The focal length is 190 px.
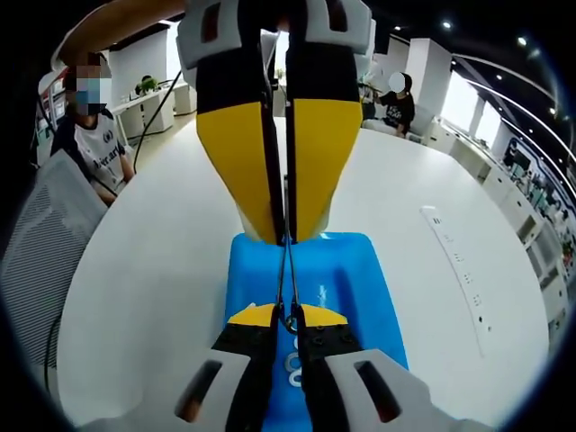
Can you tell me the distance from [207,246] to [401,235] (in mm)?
263

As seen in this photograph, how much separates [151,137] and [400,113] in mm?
3521

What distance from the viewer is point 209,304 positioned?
0.156m

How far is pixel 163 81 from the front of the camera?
2.548 metres

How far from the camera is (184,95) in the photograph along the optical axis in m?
2.758

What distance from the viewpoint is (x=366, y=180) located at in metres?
0.338

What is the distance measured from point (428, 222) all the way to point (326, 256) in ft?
0.762

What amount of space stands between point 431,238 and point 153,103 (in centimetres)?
358.4

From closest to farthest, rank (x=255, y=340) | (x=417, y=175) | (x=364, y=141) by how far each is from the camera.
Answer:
(x=255, y=340), (x=417, y=175), (x=364, y=141)

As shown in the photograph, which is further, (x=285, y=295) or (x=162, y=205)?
(x=162, y=205)

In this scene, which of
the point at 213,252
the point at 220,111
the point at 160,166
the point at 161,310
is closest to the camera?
the point at 220,111

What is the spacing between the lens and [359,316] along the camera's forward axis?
0.152 metres

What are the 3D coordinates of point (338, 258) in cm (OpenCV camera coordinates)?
(4.9, 3.9, 18.6)

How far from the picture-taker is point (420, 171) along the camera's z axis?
0.422 meters

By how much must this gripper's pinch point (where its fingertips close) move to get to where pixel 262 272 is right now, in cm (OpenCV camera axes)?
(-3.2, -1.0, 5.7)

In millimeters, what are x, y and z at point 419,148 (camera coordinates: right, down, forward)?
(514, -282, 588)

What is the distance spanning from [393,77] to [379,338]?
6.776ft

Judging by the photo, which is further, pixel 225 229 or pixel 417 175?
pixel 417 175

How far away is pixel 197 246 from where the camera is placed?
20.1cm

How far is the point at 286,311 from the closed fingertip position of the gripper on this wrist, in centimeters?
4.1

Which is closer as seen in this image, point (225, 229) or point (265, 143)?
point (265, 143)

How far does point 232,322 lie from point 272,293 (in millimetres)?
96

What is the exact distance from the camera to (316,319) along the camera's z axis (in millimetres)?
87

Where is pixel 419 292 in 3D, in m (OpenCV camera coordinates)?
(0.158, 0.089, 0.180)

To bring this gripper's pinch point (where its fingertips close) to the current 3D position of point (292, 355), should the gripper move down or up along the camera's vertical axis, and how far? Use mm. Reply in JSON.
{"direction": "down", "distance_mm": 50}

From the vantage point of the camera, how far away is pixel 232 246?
0.148 m

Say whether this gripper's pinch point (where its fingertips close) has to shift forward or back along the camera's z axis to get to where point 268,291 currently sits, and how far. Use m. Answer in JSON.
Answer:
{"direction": "forward", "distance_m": 0.048}
